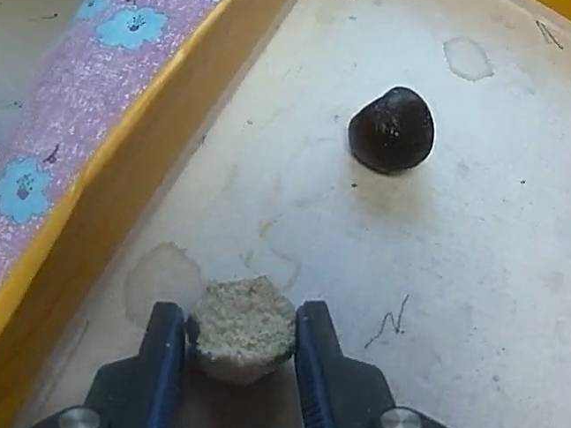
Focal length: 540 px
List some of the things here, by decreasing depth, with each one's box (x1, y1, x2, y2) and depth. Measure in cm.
1. black round object: [348, 86, 434, 175], 15.1 cm
2. beige chunk: [194, 277, 295, 386], 11.4 cm

